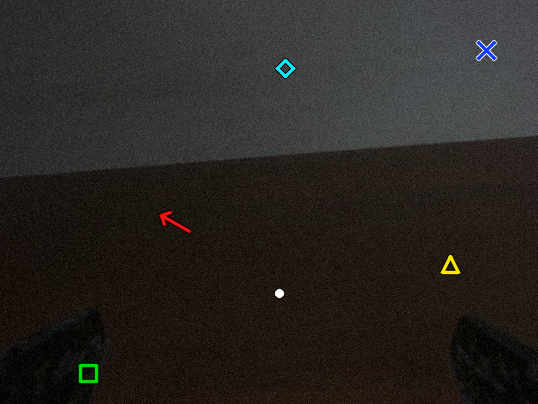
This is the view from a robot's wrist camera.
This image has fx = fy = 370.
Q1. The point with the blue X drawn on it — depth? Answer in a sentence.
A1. From the viewpoint of this photo, the point with the blue X drawn on it is 53.6 cm away.

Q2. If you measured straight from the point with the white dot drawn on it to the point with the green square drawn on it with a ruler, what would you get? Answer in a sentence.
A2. Going straight from the point with the white dot drawn on it to the point with the green square drawn on it covers 26.9 cm.

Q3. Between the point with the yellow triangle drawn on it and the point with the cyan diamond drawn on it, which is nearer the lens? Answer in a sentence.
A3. Between the point with the cyan diamond drawn on it and the point with the yellow triangle drawn on it, the one more in the foreground is the point with the yellow triangle drawn on it.

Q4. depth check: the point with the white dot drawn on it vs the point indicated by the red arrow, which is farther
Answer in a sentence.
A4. Out of the point with the white dot drawn on it and the point indicated by the red arrow, the one further from the camera is the point indicated by the red arrow.

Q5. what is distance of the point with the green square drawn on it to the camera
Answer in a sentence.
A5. The distance from the camera to the point with the green square drawn on it is 8.8 cm.

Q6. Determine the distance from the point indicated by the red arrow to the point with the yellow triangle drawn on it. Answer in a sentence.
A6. The point with the yellow triangle drawn on it lies at a distance from the point indicated by the red arrow of about 36.0 cm.

